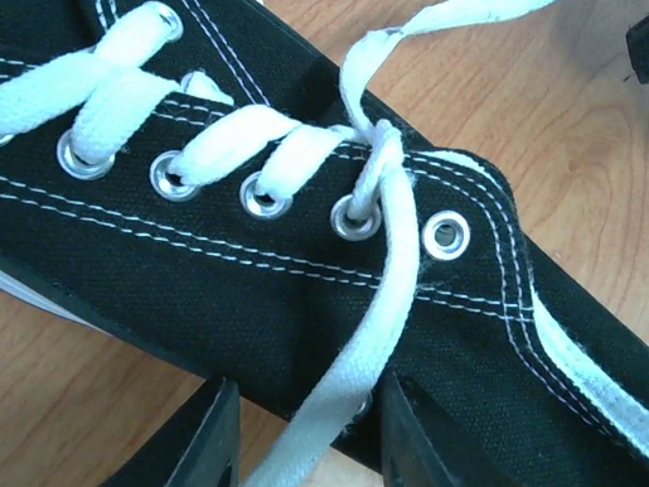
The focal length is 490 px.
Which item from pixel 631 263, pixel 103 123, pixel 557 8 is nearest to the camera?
pixel 103 123

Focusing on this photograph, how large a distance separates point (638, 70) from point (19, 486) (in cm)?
20.8

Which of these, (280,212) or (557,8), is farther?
(557,8)

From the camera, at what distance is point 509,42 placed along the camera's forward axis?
0.583ft

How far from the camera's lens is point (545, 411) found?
0.322ft

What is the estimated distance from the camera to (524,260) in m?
0.094

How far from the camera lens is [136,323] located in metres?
0.089

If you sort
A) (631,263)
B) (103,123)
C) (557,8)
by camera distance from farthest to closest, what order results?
1. (557,8)
2. (631,263)
3. (103,123)

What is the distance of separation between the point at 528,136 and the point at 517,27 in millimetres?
45

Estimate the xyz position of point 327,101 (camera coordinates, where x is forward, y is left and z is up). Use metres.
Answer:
(0.120, -0.001, 0.035)

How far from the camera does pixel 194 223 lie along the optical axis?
9.1 cm

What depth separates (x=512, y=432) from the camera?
95mm

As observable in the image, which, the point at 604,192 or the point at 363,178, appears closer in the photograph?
the point at 363,178

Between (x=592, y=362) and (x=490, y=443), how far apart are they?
0.092 feet

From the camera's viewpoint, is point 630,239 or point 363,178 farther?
point 630,239

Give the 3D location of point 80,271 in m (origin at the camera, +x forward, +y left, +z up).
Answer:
(0.088, 0.044, -0.005)

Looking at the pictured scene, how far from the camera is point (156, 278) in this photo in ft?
0.292

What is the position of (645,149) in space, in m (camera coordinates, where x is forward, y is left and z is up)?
(0.185, -0.119, 0.035)

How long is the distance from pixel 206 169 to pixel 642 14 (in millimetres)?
209

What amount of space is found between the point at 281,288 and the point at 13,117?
0.187ft

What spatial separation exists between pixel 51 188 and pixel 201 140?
0.093 ft

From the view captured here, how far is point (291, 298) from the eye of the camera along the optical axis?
3.64 inches

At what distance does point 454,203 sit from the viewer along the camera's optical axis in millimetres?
92
